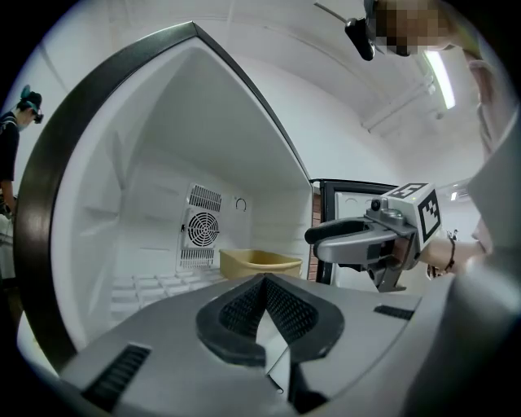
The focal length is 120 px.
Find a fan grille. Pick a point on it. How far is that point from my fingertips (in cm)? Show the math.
Where the fingertips would meet: pixel (270, 265), depth ≈ 11.0 cm
Fan grille: pixel (202, 229), depth ≈ 26.7 cm
Ahead = object depth - fingertip depth = 26.7 - 11.0 = 15.7 cm
Right of the fingertips ≈ -14.6 cm
Down from the fingertips ≈ -0.6 cm
Distance = sqrt(ahead^2 + right^2 + down^2) = sqrt(15.7^2 + (-14.6)^2 + (-0.6)^2) = 21.4 cm
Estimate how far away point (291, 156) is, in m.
0.209
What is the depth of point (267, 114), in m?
0.134
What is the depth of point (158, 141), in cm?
16.4
